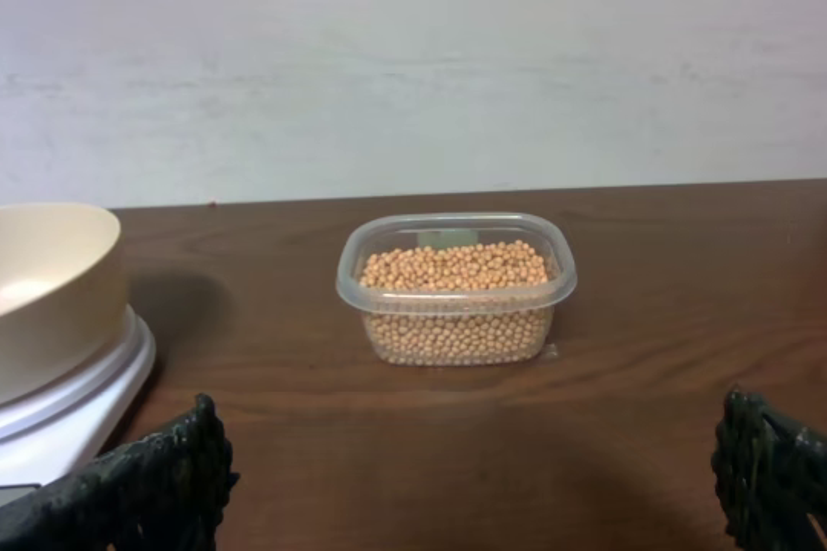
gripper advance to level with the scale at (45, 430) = 14.2 centimeters.
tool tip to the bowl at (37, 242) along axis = 25.0 centimeters.
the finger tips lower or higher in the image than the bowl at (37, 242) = Lower.
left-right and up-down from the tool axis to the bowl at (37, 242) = Left by 30.2 centimeters and down by 5.3 centimeters.
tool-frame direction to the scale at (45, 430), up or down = Down.
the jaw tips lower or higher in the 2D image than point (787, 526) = Higher.
